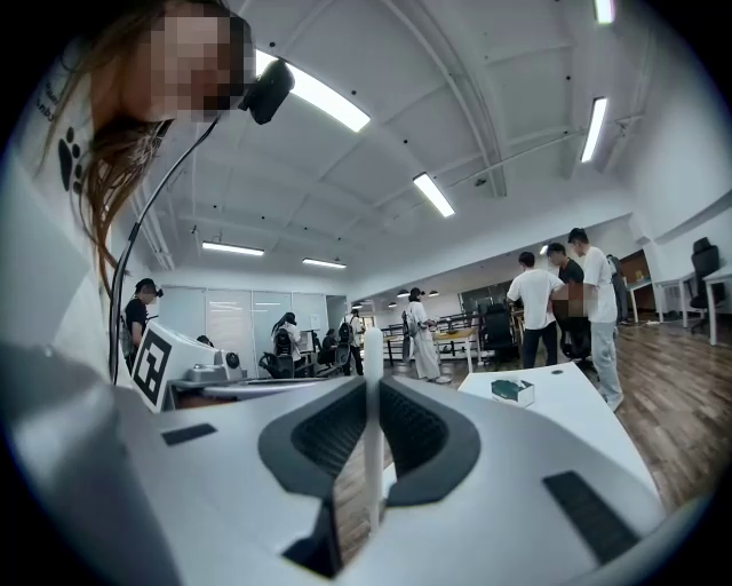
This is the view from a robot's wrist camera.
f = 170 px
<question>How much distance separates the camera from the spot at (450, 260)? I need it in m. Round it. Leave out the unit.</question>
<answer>3.92</answer>
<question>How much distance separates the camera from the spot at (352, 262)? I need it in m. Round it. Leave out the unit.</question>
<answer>6.09</answer>
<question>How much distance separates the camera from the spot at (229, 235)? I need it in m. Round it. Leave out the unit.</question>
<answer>3.47</answer>
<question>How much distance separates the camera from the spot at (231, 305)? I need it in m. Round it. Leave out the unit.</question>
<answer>3.56</answer>
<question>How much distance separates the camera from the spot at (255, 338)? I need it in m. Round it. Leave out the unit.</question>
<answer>3.68</answer>
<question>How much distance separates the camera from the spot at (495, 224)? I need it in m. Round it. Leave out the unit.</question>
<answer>3.18</answer>
